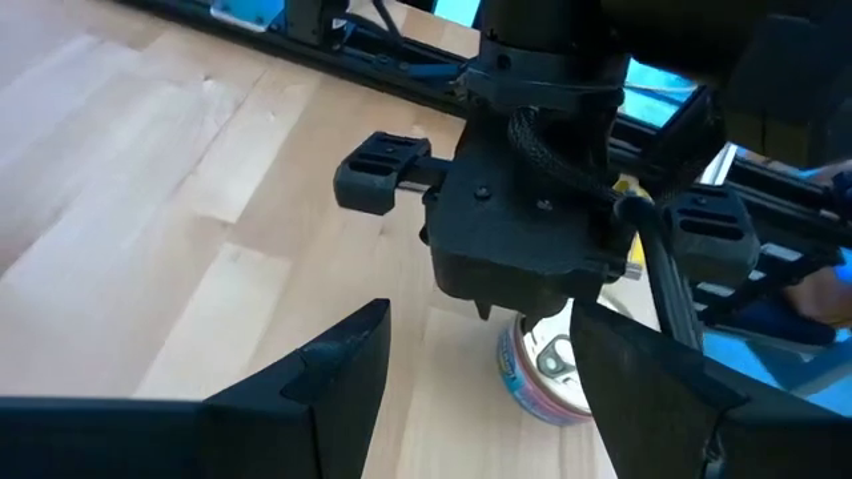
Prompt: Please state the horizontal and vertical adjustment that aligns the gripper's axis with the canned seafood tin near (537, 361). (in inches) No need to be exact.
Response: Right: 2 inches, down: 4 inches

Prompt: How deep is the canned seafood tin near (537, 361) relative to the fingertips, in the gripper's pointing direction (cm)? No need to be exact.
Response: 11 centimetres

